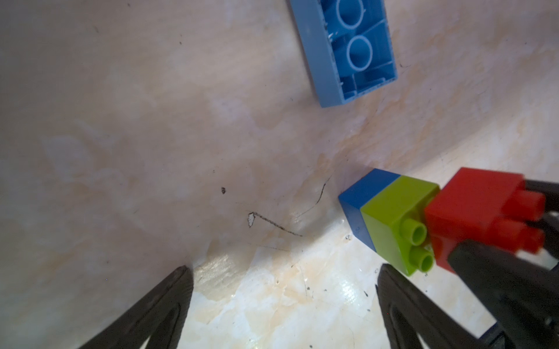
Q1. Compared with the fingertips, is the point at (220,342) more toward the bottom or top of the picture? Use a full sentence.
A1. The point at (220,342) is nearer the bottom of the picture than the fingertips.

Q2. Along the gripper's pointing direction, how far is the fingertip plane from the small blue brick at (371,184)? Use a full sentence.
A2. The along-axis distance from the fingertips to the small blue brick at (371,184) works out to 3.5 cm.

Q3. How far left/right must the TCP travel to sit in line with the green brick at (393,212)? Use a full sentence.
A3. The side offset from the fingertips to the green brick at (393,212) works out to 5.1 cm to the right.

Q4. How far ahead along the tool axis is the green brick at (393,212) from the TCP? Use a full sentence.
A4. Only counting the approach direction, the green brick at (393,212) is forward of the fingertip plane by 0.9 cm.

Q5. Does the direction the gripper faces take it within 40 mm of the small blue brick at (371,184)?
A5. no

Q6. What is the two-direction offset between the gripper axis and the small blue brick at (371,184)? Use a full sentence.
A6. Move the gripper 5.2 cm to the right and 2.8 cm up.

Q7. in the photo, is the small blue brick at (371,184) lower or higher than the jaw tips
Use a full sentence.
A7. The small blue brick at (371,184) is higher in the photo.

